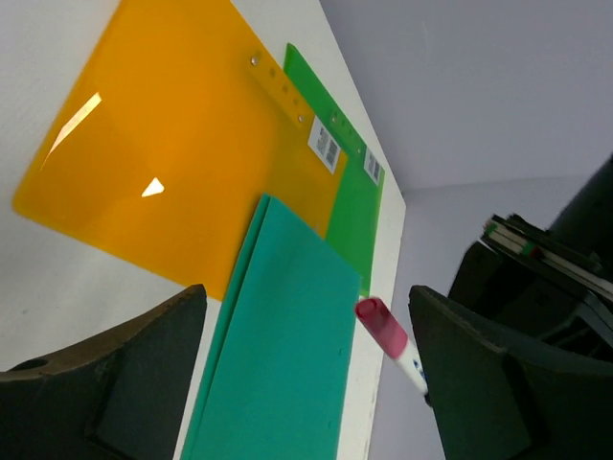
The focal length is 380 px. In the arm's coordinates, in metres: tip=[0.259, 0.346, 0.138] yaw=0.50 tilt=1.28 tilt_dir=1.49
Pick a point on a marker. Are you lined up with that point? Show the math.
Marker: pixel (385, 330)
Where the gripper would land if it went straight down: (80, 285)
Error right in the picture ≈ 0.027 m
Error up in the picture ≈ -0.017 m
Picture right, in the arm's axes = (cos(yaw), sin(yaw)) = (cos(0.50), sin(0.50)) = (0.878, 0.479)
Picture up, in the arm's axes = (-sin(yaw), cos(yaw)) = (-0.479, 0.878)
Move = error right × picture right + error up × picture up = 0.027 × (0.878, 0.479) + (-0.017) × (-0.479, 0.878) = (0.032, -0.002) m
New position = tip + move = (0.259, 0.346) + (0.032, -0.002) = (0.291, 0.344) m
Length of the move = √(0.032² + (-0.002)²) = 0.032 m
Lined up (within 0.02 m)? 0.032 ≥ 0.02, so no
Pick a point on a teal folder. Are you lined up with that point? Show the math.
Teal folder: pixel (287, 355)
Where the gripper would land if it went straight down: (80, 285)
Error right in the picture ≈ 0.211 m
Error up in the picture ≈ -0.082 m
Picture right, in the arm's axes = (cos(yaw), sin(yaw)) = (cos(0.50), sin(0.50)) = (0.878, 0.479)
Picture up, in the arm's axes = (-sin(yaw), cos(yaw)) = (-0.479, 0.878)
Move = error right × picture right + error up × picture up = 0.211 × (0.878, 0.479) + (-0.082) × (-0.479, 0.878) = (0.225, 0.029) m
New position = tip + move = (0.259, 0.346) + (0.225, 0.029) = (0.484, 0.375) m
Length of the move = √(0.225² + 0.029²) = 0.227 m
Lined up (within 0.02 m)? 0.227 ≥ 0.02, so no
